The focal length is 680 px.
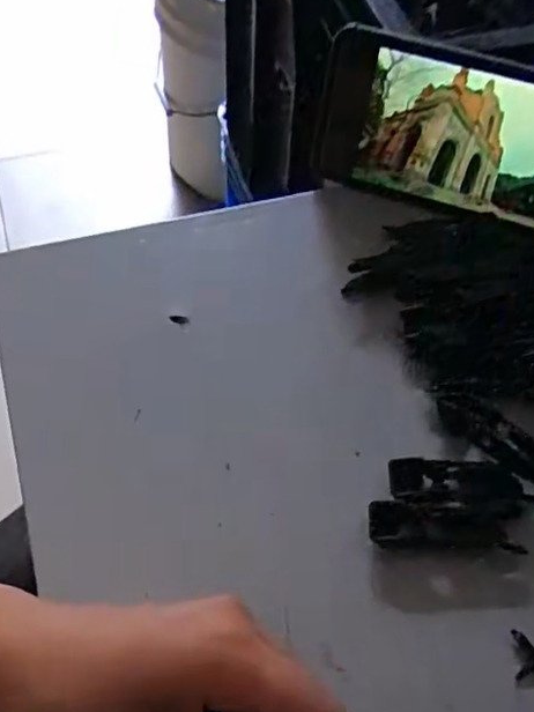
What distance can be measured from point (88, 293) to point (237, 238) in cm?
8.7

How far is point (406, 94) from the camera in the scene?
383mm

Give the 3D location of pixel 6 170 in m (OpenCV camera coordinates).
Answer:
(-0.530, -0.371, 1.432)

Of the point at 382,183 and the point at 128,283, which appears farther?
the point at 382,183

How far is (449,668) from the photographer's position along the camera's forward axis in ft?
0.86

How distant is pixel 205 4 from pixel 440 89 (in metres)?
0.79

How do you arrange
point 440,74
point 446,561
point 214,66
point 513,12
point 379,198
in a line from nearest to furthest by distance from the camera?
1. point 446,561
2. point 440,74
3. point 379,198
4. point 513,12
5. point 214,66

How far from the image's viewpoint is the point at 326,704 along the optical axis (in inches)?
7.94

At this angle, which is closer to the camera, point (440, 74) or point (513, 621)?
point (513, 621)

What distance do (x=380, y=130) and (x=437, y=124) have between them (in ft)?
0.10

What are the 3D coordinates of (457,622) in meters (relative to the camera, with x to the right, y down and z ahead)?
(0.079, 0.110, 0.271)

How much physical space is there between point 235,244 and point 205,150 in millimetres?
931

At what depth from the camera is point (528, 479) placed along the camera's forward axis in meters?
0.30

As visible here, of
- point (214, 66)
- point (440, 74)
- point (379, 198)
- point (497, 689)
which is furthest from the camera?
point (214, 66)

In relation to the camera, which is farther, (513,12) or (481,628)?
(513,12)

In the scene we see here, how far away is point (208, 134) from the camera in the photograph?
4.029ft

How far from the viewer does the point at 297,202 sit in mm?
401

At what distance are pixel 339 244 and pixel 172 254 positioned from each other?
0.09m

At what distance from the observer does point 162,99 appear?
1.22m

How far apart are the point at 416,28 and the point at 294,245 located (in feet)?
0.85

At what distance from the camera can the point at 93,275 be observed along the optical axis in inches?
14.99

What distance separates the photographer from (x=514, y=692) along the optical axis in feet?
0.84

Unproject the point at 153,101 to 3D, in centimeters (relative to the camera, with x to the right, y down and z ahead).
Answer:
(-19.9, -44.0, 125.1)
